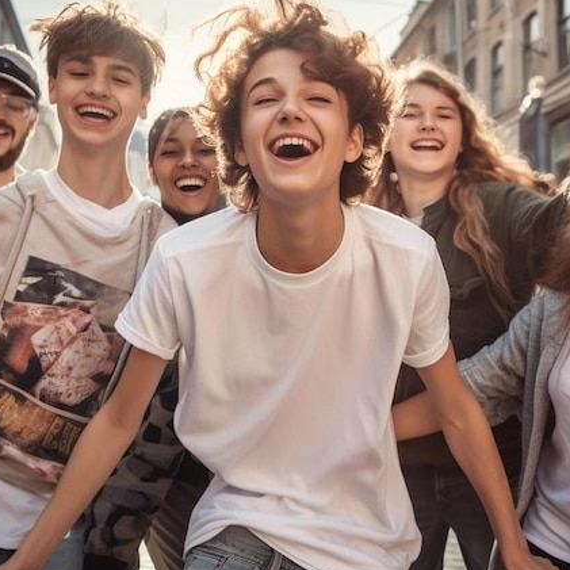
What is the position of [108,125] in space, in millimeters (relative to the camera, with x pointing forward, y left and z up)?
(2575, 563, 512)

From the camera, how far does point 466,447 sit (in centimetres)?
209

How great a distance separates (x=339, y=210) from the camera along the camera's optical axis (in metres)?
2.12

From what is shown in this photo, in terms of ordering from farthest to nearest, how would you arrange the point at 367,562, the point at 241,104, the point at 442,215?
the point at 442,215, the point at 241,104, the point at 367,562

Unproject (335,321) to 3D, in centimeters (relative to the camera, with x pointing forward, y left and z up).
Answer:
(201, -13, -9)

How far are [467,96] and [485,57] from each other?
79.9ft

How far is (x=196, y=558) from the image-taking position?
193 centimetres

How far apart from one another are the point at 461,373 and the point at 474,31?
26681 mm

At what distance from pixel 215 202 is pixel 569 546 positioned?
201 centimetres

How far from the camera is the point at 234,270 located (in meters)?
2.04

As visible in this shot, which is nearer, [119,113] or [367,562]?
[367,562]

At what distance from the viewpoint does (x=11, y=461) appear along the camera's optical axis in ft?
7.59

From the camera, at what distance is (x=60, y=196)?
2.49 m

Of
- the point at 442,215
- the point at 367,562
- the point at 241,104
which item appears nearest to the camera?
the point at 367,562

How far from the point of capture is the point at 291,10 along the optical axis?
7.60ft

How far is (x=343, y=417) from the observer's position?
198cm

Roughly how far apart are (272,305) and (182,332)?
25 centimetres

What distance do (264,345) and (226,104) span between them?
2.55 feet

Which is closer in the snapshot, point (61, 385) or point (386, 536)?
point (386, 536)

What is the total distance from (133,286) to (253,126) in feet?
2.30

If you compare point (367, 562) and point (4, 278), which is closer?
point (367, 562)

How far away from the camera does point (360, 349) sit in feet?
6.56

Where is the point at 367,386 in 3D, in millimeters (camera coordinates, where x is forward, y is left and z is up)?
(1990, -210, -258)
